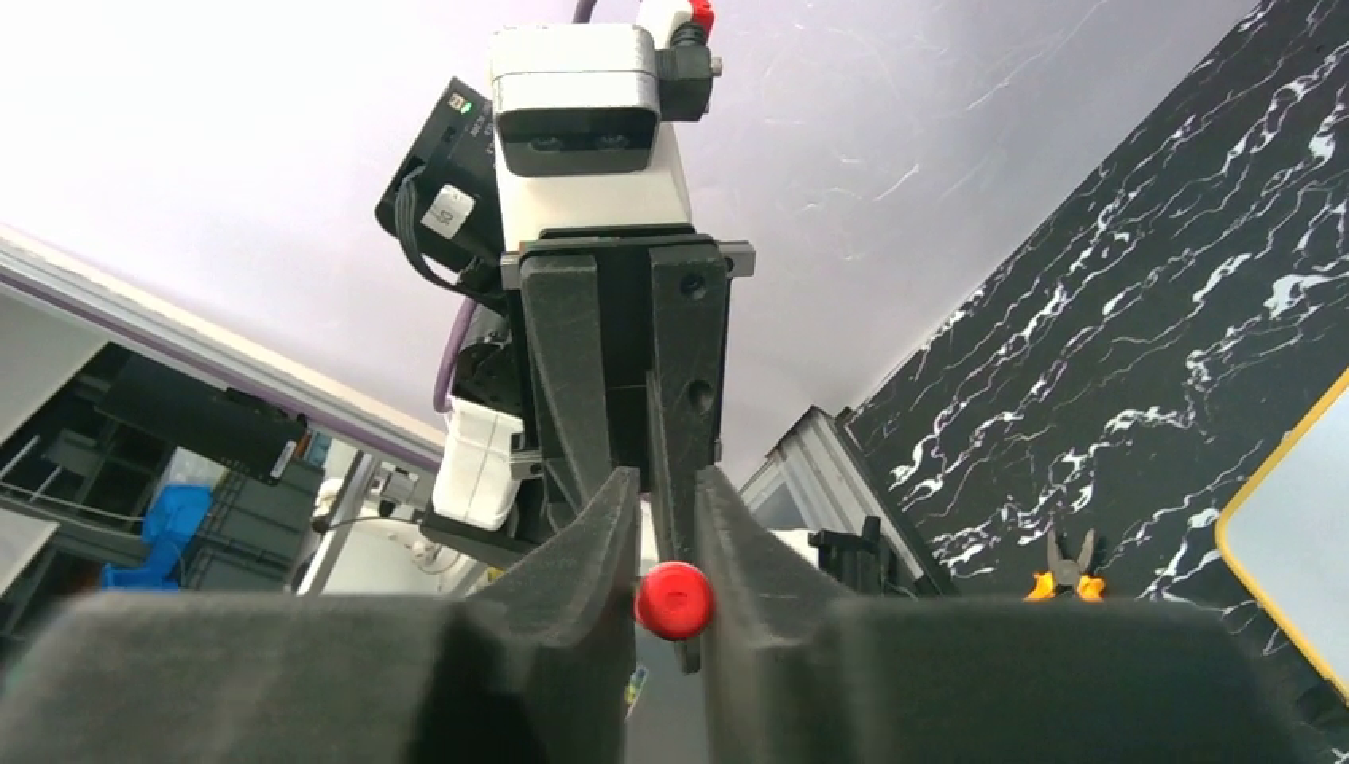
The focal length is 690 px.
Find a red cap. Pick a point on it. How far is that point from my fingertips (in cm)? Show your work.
Where the fingertips would meet: at (666, 477), depth ≈ 14.9 cm
Red cap: at (672, 605), depth ≈ 9.4 cm
Ahead = object depth - fingertip depth = 9.4 - 14.9 = -5.5 cm
Right of the fingertips ≈ 0.1 cm
Down from the fingertips ≈ 1.1 cm
Distance = √(ahead² + right² + down²) = √((-5.5)² + 0.1² + 1.1²) = 5.6 cm
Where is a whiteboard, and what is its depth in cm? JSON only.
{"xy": [1281, 529], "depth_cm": 42.7}
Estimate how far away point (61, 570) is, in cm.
241.8
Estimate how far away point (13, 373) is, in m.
2.711
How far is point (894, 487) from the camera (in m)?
0.745
